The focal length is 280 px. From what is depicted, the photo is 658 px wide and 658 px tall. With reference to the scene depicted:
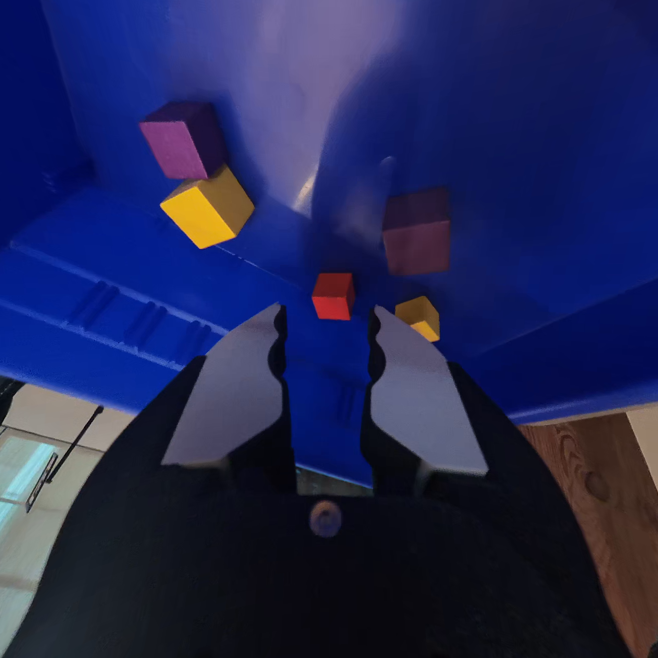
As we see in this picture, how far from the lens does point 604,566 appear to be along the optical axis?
28.1 centimetres

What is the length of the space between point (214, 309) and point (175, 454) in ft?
0.34

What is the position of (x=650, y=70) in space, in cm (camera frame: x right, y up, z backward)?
(9.1, 7.4, -7.8)

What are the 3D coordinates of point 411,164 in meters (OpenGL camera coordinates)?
(0.033, 0.066, -0.111)

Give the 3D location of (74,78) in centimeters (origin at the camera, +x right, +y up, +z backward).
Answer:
(-10.2, 10.0, -11.1)

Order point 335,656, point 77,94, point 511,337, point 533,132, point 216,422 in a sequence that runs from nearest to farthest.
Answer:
point 335,656
point 216,422
point 533,132
point 77,94
point 511,337

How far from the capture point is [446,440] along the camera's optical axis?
6.8 cm

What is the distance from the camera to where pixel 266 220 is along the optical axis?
5.73 inches

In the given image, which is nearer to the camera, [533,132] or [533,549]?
[533,549]

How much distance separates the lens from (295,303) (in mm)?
176

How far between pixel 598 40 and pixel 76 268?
0.685 feet

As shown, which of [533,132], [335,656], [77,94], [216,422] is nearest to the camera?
[335,656]

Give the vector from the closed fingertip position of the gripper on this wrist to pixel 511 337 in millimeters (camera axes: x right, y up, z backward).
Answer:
(119, -15, -36)

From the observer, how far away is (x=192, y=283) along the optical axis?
0.501ft

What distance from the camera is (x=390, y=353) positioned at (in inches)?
3.74

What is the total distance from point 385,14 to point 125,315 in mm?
153

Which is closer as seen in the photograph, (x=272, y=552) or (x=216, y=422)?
(x=272, y=552)

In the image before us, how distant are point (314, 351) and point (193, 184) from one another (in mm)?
103

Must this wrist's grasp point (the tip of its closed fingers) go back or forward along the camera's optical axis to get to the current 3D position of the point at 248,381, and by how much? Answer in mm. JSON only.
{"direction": "back", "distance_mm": 61}

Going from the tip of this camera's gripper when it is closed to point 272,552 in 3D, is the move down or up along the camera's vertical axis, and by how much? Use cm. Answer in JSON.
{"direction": "down", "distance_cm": 4.6}

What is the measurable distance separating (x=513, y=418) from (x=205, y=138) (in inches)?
8.31

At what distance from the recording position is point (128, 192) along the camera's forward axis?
14.9 centimetres

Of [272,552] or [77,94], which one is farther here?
[77,94]

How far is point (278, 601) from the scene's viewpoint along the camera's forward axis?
0.04 metres

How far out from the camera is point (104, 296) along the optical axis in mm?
133

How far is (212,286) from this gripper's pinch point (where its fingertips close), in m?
0.07

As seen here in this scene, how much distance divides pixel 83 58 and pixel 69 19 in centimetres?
1.0
